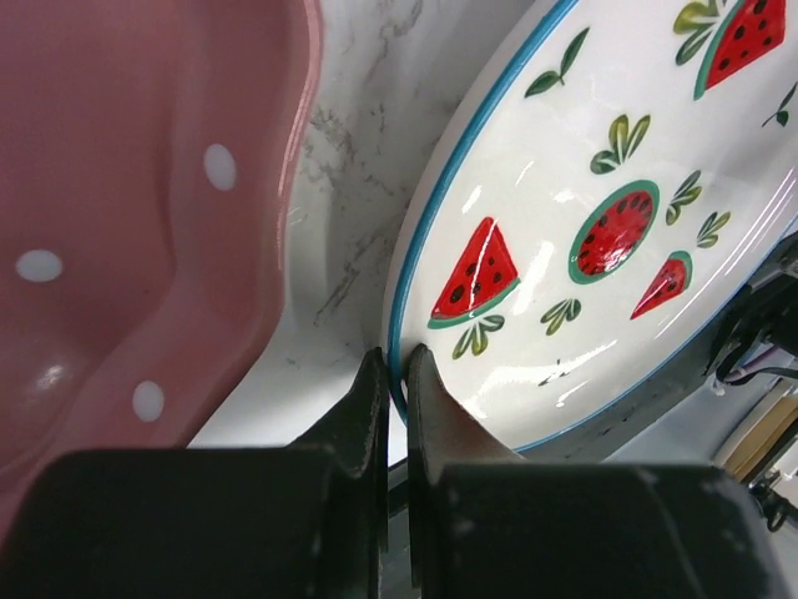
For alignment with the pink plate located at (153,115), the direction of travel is left.
